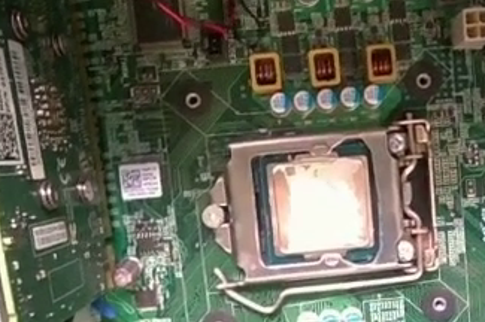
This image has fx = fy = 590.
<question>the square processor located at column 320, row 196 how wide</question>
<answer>approximately 3.2 centimetres</answer>
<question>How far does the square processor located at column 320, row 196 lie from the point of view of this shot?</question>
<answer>approximately 19.0 centimetres</answer>
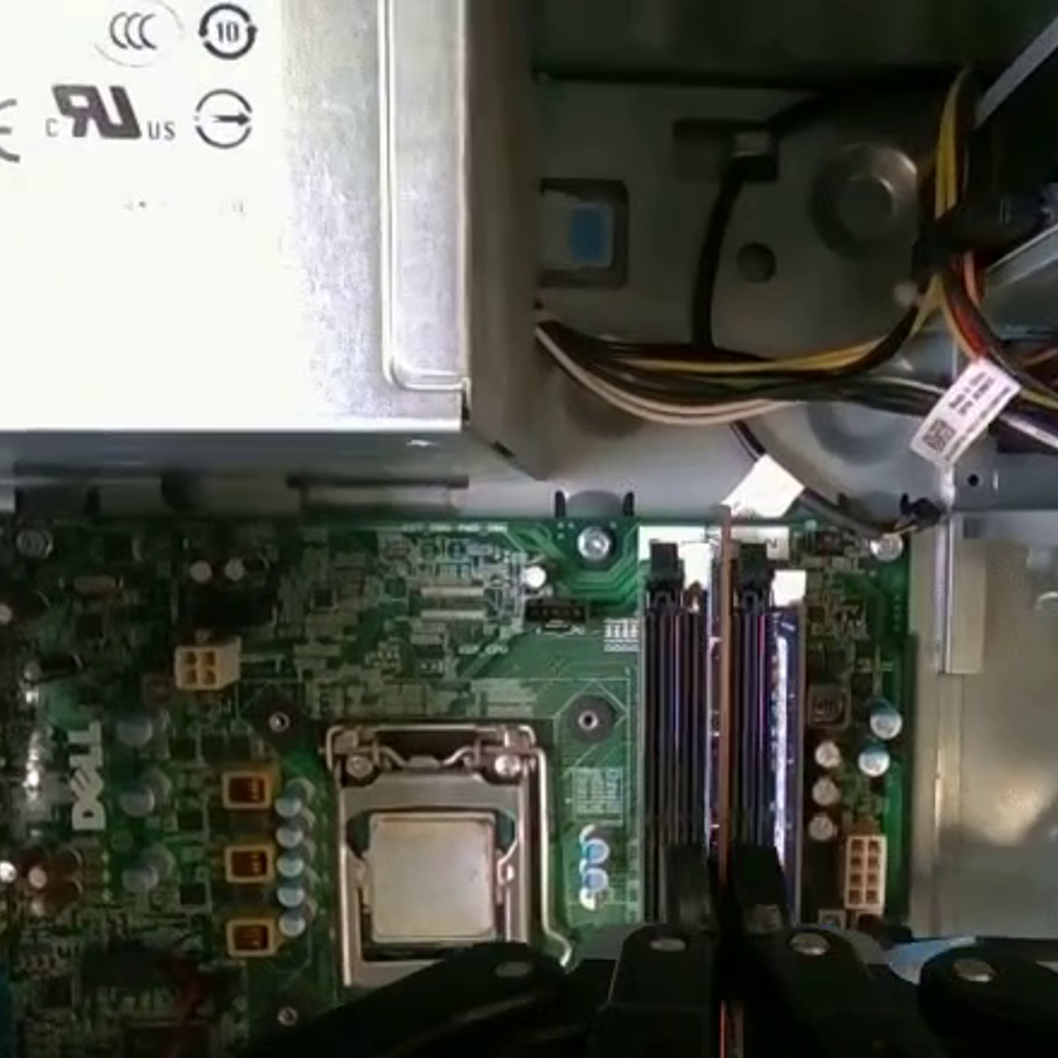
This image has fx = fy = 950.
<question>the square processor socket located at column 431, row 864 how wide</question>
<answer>approximately 3.1 centimetres</answer>
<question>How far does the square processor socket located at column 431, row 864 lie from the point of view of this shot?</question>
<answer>approximately 23.0 centimetres</answer>
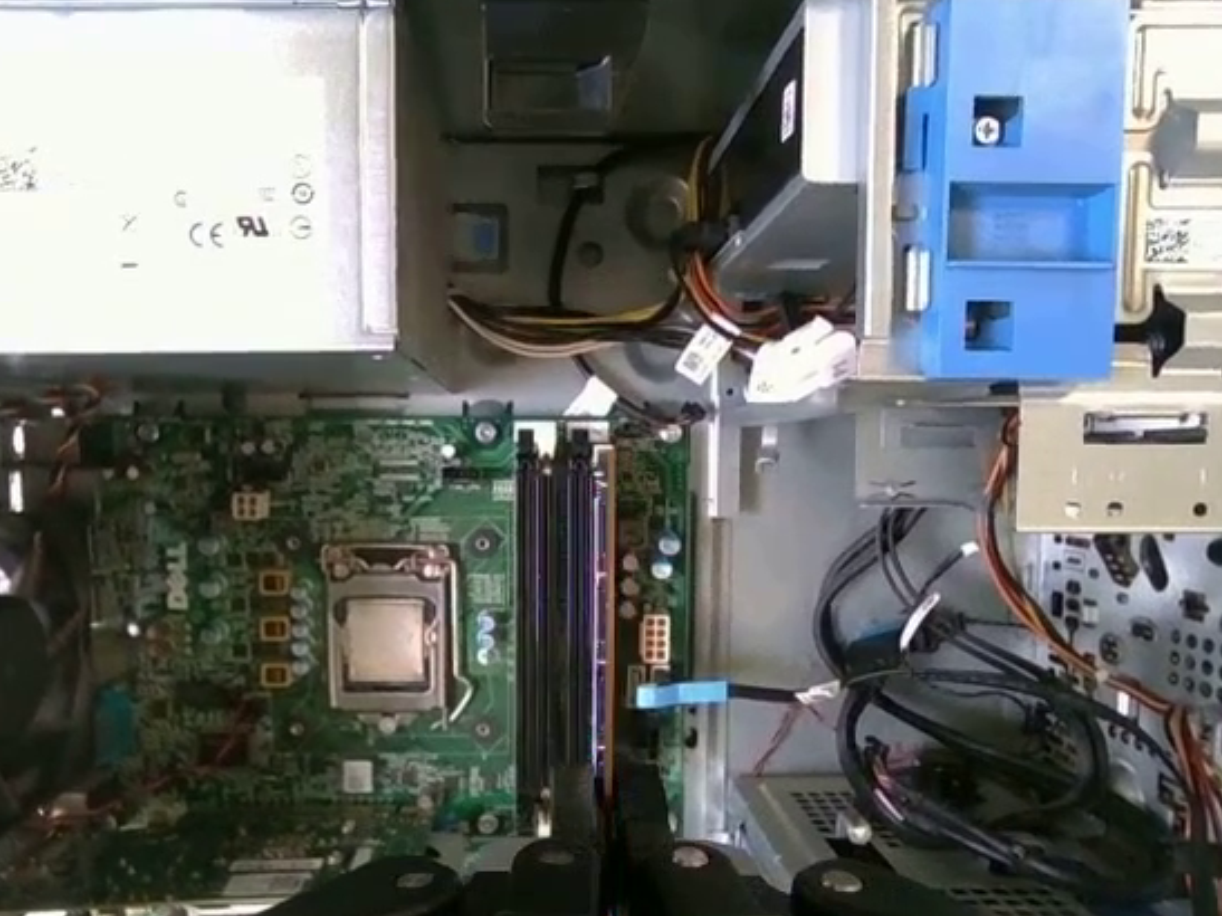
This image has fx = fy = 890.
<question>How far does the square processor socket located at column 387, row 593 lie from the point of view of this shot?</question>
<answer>approximately 34.7 centimetres</answer>
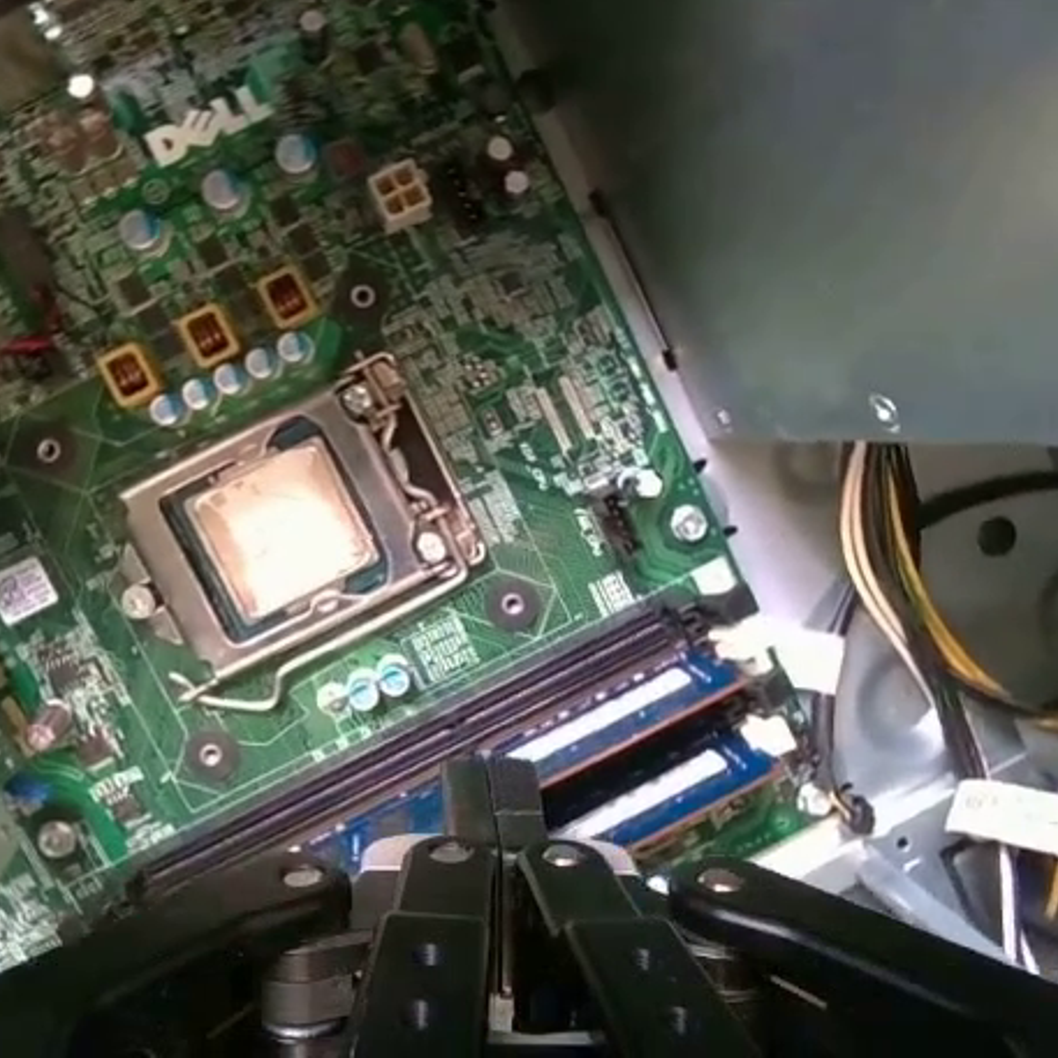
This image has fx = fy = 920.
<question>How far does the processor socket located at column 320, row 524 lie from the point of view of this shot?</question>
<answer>approximately 19.6 centimetres</answer>
